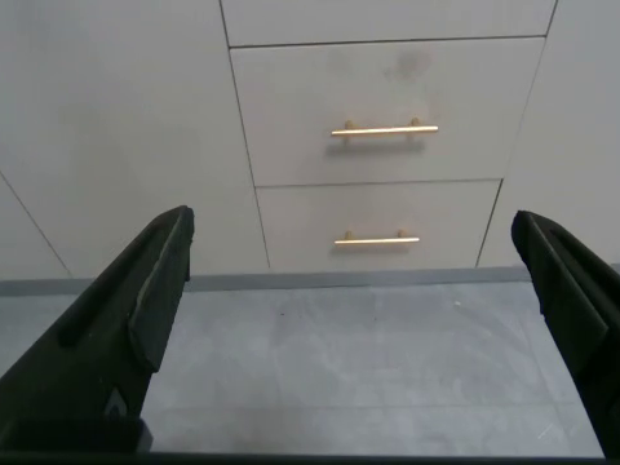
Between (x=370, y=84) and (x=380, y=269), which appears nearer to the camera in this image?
(x=370, y=84)

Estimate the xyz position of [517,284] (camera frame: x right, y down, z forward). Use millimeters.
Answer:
(417, 105, 839)

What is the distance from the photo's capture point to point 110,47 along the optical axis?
1.748ft

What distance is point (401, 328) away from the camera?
2.611 ft

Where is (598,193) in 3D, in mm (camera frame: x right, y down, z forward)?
(480, -66, 687)

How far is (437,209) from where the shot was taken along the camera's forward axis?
71.6 centimetres

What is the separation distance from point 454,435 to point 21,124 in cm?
79.9

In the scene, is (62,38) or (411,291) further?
(411,291)

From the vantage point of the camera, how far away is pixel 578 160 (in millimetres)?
642

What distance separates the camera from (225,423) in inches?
28.07

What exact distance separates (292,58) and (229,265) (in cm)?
42.7

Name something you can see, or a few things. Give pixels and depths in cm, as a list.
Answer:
- drawers (385, 96): 57.1 cm

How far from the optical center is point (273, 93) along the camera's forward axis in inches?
22.49

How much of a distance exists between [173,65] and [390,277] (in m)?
0.558

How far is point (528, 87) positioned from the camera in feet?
1.832

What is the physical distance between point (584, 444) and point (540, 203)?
0.387m

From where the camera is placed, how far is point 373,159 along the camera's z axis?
64.3cm
